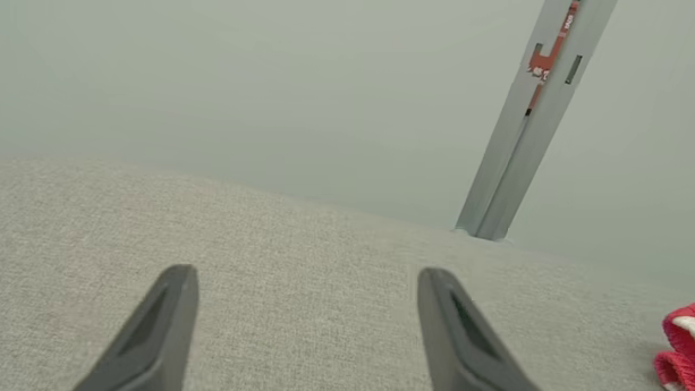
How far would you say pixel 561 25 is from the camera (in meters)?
0.709

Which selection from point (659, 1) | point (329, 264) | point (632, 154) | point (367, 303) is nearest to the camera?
point (367, 303)

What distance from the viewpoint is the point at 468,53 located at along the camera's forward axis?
720 mm

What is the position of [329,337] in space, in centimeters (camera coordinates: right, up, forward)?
(-1.0, -7.8, 30.1)

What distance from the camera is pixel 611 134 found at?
2.501ft

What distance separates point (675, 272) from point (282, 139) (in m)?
0.600

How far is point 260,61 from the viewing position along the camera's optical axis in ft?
2.361

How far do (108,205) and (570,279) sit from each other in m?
0.362

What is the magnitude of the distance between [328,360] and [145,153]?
1.883ft

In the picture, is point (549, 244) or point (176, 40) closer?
point (176, 40)

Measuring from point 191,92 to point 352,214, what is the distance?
37.3cm

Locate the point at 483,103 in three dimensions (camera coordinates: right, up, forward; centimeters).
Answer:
(17.1, 11.6, 74.5)

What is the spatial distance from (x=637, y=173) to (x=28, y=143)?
84.2cm

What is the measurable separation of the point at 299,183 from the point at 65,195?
42.5 cm

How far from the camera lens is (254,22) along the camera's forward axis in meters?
0.701

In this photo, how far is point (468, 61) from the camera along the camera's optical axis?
72.4 cm

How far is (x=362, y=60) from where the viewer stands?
72.1 cm

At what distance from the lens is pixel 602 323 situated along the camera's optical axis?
0.395 m

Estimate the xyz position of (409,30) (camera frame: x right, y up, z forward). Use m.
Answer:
(0.073, 0.200, 0.708)

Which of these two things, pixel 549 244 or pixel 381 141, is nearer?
pixel 381 141

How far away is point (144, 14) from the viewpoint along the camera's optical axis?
0.695 metres

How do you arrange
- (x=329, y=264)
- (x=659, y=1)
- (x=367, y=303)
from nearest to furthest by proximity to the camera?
(x=367, y=303) < (x=329, y=264) < (x=659, y=1)

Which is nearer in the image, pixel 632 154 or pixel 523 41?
pixel 523 41
